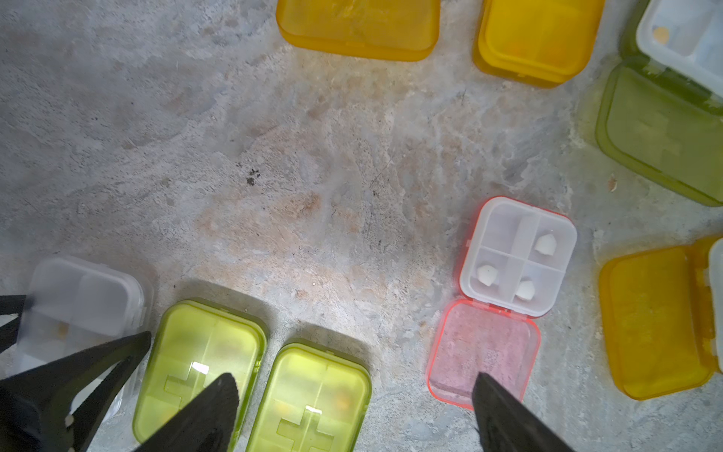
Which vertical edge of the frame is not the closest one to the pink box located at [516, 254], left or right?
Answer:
left
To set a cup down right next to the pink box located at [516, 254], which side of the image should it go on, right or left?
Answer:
right
